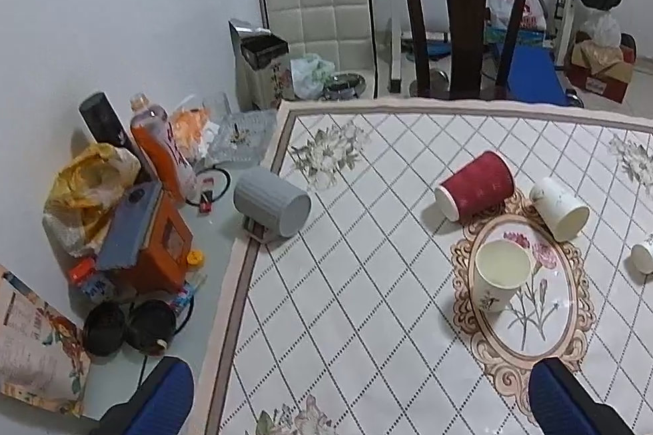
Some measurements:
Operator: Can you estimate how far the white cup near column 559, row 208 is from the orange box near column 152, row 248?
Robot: about 59.5 centimetres
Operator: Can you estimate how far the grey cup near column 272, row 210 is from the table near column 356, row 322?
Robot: about 20.3 centimetres
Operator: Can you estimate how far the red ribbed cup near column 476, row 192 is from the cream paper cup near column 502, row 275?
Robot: about 16.4 centimetres
